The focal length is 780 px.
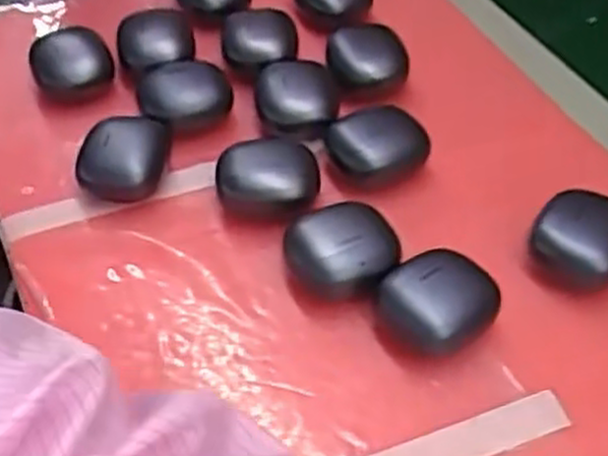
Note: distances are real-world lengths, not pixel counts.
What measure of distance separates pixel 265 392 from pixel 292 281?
0.202 feet

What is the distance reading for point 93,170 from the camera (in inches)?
17.05

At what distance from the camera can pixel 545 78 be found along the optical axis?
0.52 meters

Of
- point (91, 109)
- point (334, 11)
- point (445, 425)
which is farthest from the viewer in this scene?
point (334, 11)

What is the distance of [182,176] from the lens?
0.47 metres

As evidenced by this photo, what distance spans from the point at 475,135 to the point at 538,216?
0.07 meters

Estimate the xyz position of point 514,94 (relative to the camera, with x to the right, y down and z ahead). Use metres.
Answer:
(0.122, -0.077, 0.461)

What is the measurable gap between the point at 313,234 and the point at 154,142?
125 millimetres

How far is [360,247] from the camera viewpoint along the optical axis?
0.39m

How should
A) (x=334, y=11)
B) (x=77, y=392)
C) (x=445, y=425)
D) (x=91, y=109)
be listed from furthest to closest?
1. (x=334, y=11)
2. (x=91, y=109)
3. (x=445, y=425)
4. (x=77, y=392)

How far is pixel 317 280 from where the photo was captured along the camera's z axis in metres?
0.40

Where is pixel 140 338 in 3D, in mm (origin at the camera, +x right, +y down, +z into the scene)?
(-82, 55, 385)

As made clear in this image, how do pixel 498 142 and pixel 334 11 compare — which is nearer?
pixel 498 142

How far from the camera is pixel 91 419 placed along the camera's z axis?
0.842 feet

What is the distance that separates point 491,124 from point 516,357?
5.90 inches

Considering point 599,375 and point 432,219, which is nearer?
point 599,375

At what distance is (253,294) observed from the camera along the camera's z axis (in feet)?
1.32

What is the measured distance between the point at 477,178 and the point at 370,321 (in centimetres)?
11.5

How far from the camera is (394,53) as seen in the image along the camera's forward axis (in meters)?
0.51

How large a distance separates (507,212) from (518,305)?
2.27 inches

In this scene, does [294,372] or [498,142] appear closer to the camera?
[294,372]

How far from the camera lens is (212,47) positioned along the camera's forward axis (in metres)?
0.57

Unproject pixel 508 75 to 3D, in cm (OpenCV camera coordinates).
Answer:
(11.9, -8.9, 46.4)
